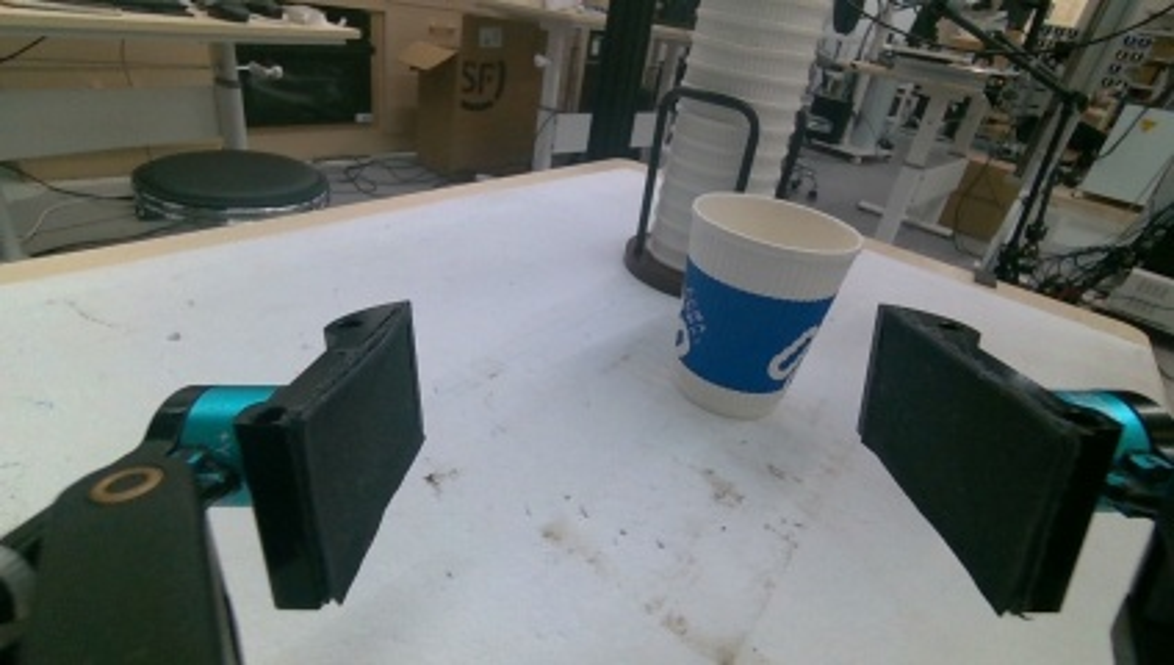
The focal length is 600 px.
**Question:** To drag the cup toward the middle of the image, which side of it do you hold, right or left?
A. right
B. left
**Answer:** B

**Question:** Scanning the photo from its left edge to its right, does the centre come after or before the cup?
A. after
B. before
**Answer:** B

